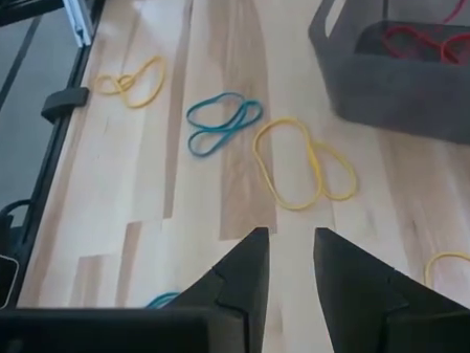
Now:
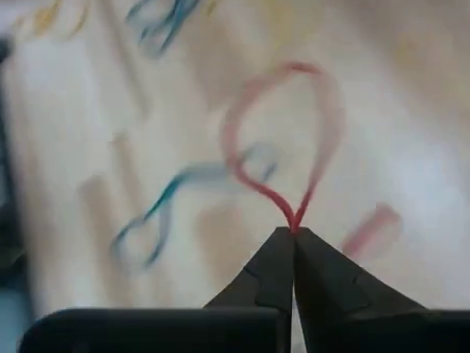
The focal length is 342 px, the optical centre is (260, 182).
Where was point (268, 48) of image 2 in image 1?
[299, 198]
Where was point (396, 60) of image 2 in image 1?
[421, 268]
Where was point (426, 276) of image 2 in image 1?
out of view
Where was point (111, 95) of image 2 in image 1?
[144, 181]
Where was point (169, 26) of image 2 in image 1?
[220, 136]
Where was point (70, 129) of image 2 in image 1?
[98, 197]
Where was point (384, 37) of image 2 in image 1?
[418, 237]
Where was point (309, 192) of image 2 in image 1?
out of view
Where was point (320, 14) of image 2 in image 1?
[362, 184]
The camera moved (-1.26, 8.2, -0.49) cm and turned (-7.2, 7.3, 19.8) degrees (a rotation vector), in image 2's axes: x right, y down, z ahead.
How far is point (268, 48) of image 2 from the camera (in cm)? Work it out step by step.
Match in image 1: (299, 198)
Lens distortion: small
Without the rotation = (299, 198) rotated by (7.2, -7.3, -19.8) degrees = (252, 149)
Parallax in y = 149 - 48 = 101 px
Pixels from centre = 149 - 182 = -33 px
Depth = (focal length * move down - pixels from centre * move ahead) / parallax = (342 * 8.2 - (-33) * (-0.49)) / 101 = (2804.4 - 16.17) / 101 = 2788.23 / 101 = 27.6 cm
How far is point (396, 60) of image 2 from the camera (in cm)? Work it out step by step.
Match in image 1: (421, 268)
Lens distortion: small
Without the rotation = (421, 268) rotated by (7.2, -7.3, -19.8) degrees = (380, 173)
Parallax in y = 173 - 60 = 113 px
Pixels from centre = 173 - 182 = -9 px
Depth = (focal length * move down - pixels from centre * move ahead) / parallax = (342 * 8.2 - (-9) * (-0.49)) / 113 = (2804.4 - 4.41) / 113 = 2799.99 / 113 = 24.8 cm
